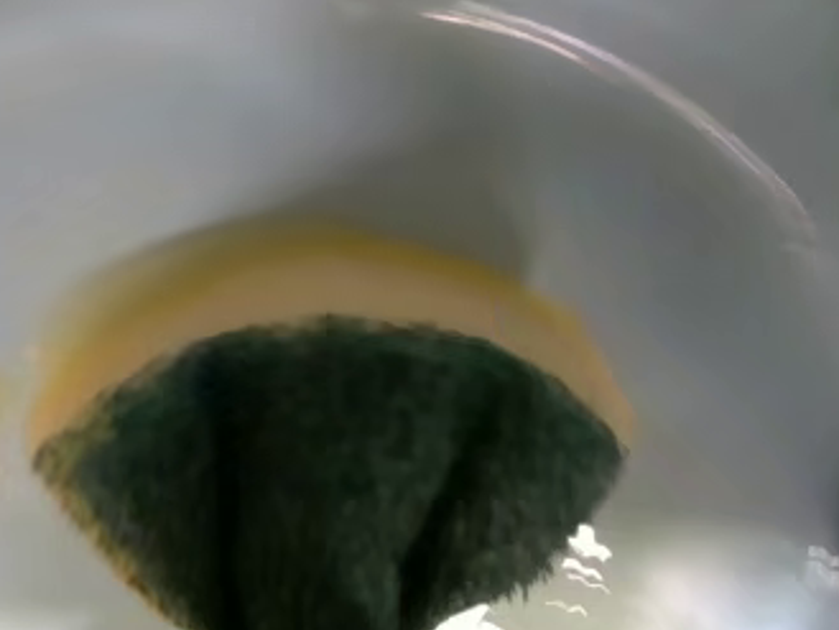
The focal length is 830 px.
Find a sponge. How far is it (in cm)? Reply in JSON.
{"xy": [330, 460], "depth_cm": 7.8}
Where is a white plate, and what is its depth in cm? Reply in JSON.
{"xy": [52, 54], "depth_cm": 7.7}
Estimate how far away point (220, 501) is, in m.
0.079
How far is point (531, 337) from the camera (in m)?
0.095
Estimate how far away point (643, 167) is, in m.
0.096
